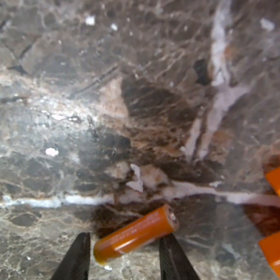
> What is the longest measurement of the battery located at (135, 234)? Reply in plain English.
Maybe 4.3 cm.
